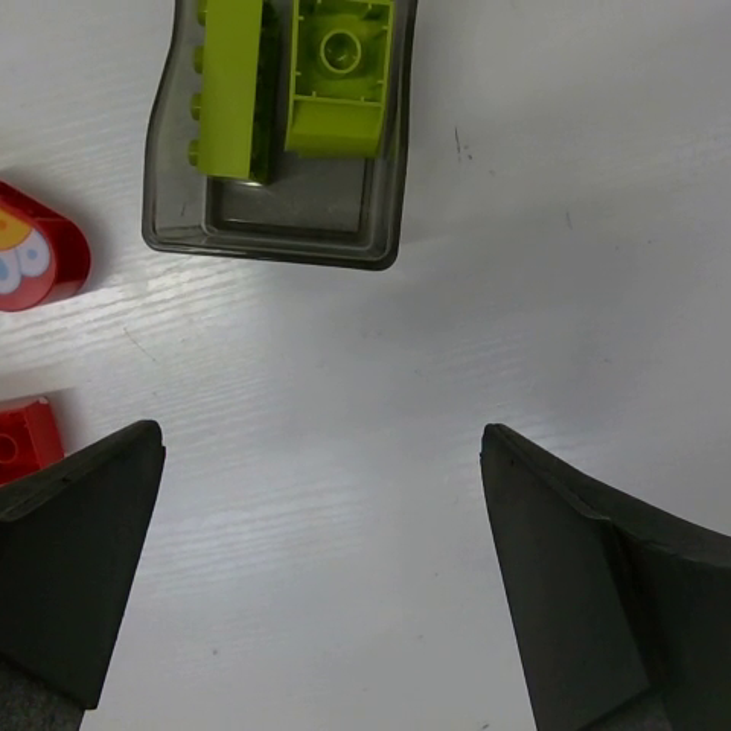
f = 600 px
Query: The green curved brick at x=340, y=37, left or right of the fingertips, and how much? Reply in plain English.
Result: 0.4 cm to the right, more or less.
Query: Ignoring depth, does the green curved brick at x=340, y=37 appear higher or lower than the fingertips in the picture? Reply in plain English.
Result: In the picture, the green curved brick at x=340, y=37 appears higher than the fingertips.
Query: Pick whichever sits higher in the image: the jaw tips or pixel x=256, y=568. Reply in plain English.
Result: The jaw tips are higher in the image.
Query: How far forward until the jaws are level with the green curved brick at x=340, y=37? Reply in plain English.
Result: 12.4 cm forward.
